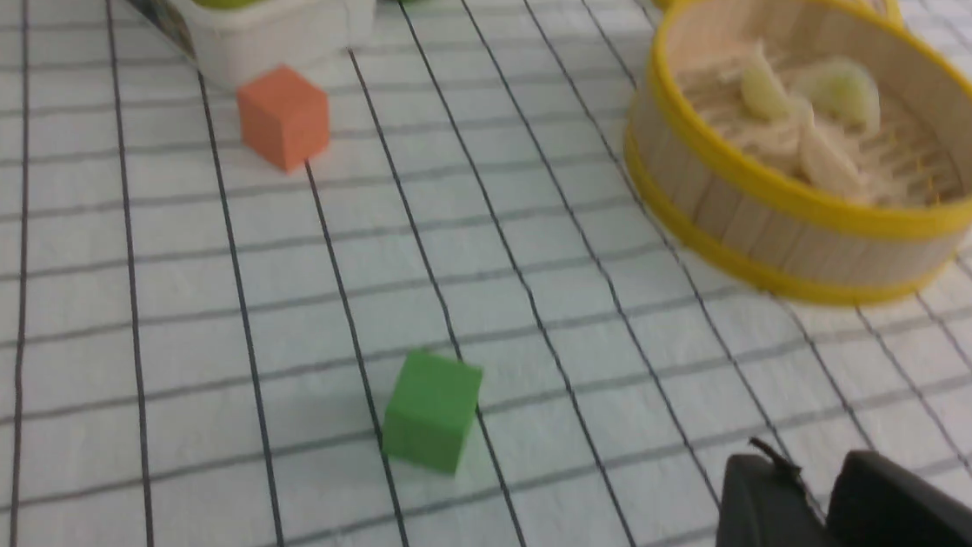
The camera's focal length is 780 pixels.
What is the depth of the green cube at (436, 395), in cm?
35.1
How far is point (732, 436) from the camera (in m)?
0.40
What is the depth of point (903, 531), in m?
0.10
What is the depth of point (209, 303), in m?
0.39
